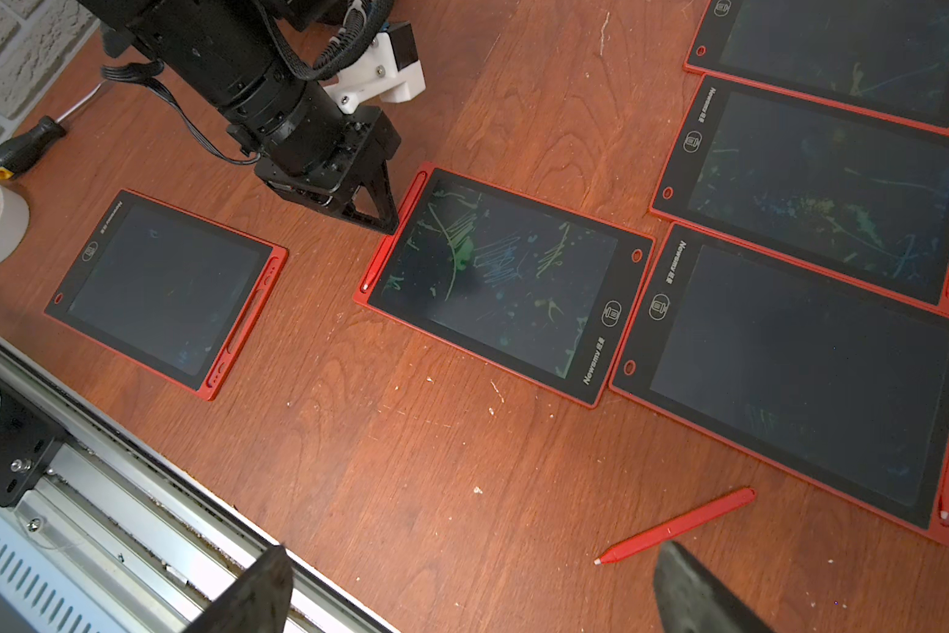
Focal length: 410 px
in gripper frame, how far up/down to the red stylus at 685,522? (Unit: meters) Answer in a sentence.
The TCP, moving up or down in the tool frame to center on the red stylus at 685,522, needs to go 0.142 meters down.
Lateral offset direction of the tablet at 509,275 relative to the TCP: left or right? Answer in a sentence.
Compared with the jaws, the tablet at 509,275 is off to the right.
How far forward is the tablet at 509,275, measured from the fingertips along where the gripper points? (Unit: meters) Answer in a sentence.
The approach-axis offset between the TCP and the tablet at 509,275 is 0.265 meters.
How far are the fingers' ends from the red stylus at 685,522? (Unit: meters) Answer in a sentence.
Right now, the red stylus at 685,522 is 0.239 meters from the gripper tips.
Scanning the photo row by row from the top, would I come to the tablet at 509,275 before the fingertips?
Yes.
